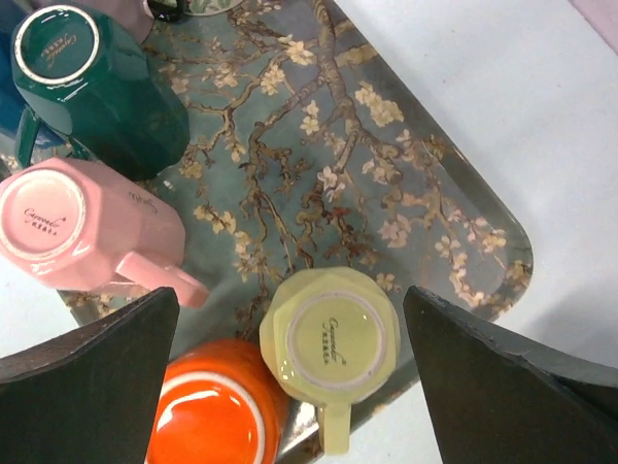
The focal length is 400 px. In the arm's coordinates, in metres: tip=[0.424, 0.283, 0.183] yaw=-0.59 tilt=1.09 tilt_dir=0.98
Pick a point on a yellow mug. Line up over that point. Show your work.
Yellow mug: pixel (331, 339)
Where the gripper would land: (290, 304)
Error right in the picture ≈ 0.020 m
Error up in the picture ≈ -0.017 m
Picture right, in the arm's axes = (cos(yaw), sin(yaw)) = (cos(-0.59), sin(-0.59)) = (0.831, -0.556)
Picture up, in the arm's axes = (-sin(yaw), cos(yaw)) = (0.556, 0.831)
Move = error right * picture right + error up * picture up = 0.020 * (0.831, -0.556) + (-0.017) * (0.556, 0.831) = (0.007, -0.025) m
Target = tip + move = (0.424, 0.283) + (0.007, -0.025) = (0.431, 0.258) m
Length of the move = sqrt(0.007^2 + (-0.025)^2) = 0.026 m
Already lined up (within 0.02 m)? 0.026 >= 0.02, so no
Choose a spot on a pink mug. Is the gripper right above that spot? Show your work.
Pink mug: pixel (78, 226)
Where the gripper would land: (290, 304)
Error right in the picture ≈ -0.107 m
Error up in the picture ≈ 0.040 m
Picture right, in the arm's axes = (cos(yaw), sin(yaw)) = (cos(-0.59), sin(-0.59)) = (0.831, -0.556)
Picture up, in the arm's axes = (-sin(yaw), cos(yaw)) = (0.556, 0.831)
Move = error right * picture right + error up * picture up = -0.107 * (0.831, -0.556) + 0.040 * (0.556, 0.831) = (-0.067, 0.093) m
Target = tip + move = (0.424, 0.283) + (-0.067, 0.093) = (0.357, 0.376) m
Length of the move = sqrt((-0.067)^2 + 0.093^2) = 0.115 m
Lined up (within 0.02 m)? 0.115 >= 0.02, so no
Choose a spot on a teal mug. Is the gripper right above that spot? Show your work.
Teal mug: pixel (83, 81)
Where the gripper would land: (290, 304)
Error right in the picture ≈ -0.111 m
Error up in the picture ≈ 0.119 m
Picture right, in the arm's axes = (cos(yaw), sin(yaw)) = (cos(-0.59), sin(-0.59)) = (0.831, -0.556)
Picture up, in the arm's axes = (-sin(yaw), cos(yaw)) = (0.556, 0.831)
Move = error right * picture right + error up * picture up = -0.111 * (0.831, -0.556) + 0.119 * (0.556, 0.831) = (-0.026, 0.161) m
Target = tip + move = (0.424, 0.283) + (-0.026, 0.161) = (0.398, 0.444) m
Length of the move = sqrt((-0.026)^2 + 0.161^2) = 0.163 m
Lined up (within 0.02 m)? 0.163 >= 0.02, so no
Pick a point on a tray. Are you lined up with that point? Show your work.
Tray: pixel (316, 164)
Where the gripper would land: (290, 304)
Error right in the picture ≈ 0.021 m
Error up in the picture ≈ 0.118 m
Picture right, in the arm's axes = (cos(yaw), sin(yaw)) = (cos(-0.59), sin(-0.59)) = (0.831, -0.556)
Picture up, in the arm's axes = (-sin(yaw), cos(yaw)) = (0.556, 0.831)
Move = error right * picture right + error up * picture up = 0.021 * (0.831, -0.556) + 0.118 * (0.556, 0.831) = (0.083, 0.086) m
Target = tip + move = (0.424, 0.283) + (0.083, 0.086) = (0.507, 0.369) m
Length of the move = sqrt(0.083^2 + 0.086^2) = 0.120 m
Lined up (within 0.02 m)? 0.120 >= 0.02, so no
